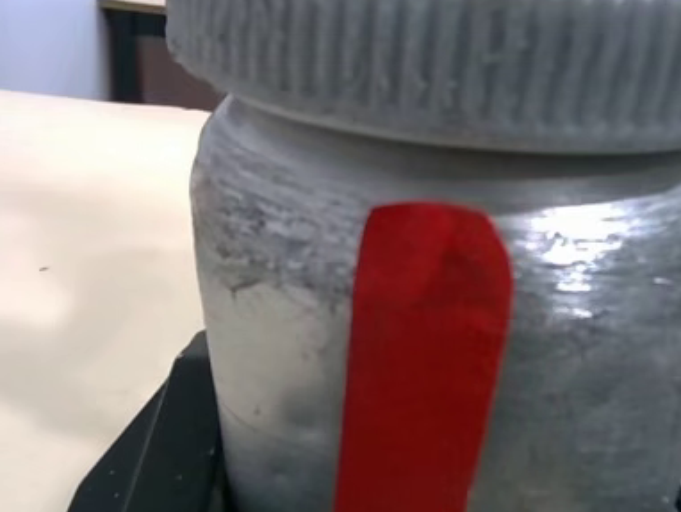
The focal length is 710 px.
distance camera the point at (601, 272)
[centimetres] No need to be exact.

The camera is 5 centimetres from the point at (601, 272).

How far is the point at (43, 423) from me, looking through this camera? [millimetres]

271 millimetres, roughly.

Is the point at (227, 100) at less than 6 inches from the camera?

Yes.

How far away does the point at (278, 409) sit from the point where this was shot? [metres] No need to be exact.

0.06 metres.

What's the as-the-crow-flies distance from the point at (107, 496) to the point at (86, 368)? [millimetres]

roughly 257 millimetres

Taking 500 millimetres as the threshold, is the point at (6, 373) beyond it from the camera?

No.

